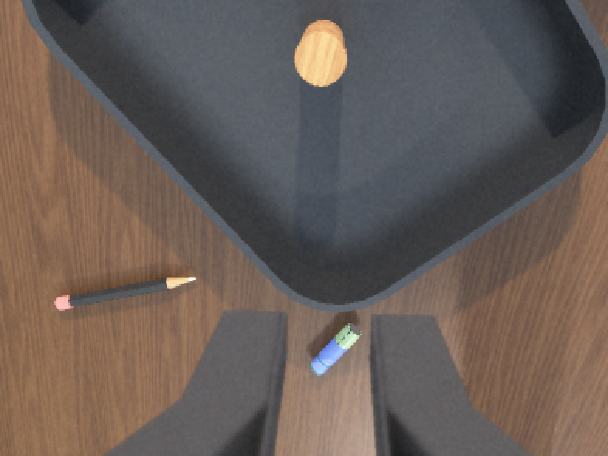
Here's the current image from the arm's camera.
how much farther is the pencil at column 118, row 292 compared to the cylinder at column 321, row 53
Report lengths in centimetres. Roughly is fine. My estimate is 15 cm.
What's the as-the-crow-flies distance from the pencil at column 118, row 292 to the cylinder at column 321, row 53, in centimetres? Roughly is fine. Around 26 cm.
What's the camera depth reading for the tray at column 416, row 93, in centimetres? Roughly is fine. It's 39 cm away.
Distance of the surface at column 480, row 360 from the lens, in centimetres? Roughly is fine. Looks like 47 cm.
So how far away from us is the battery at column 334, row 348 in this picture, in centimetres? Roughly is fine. Close to 46 cm.
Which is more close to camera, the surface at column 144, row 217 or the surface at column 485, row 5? That's the surface at column 485, row 5.
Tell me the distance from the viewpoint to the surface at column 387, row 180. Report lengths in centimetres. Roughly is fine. I'd say 41 cm.
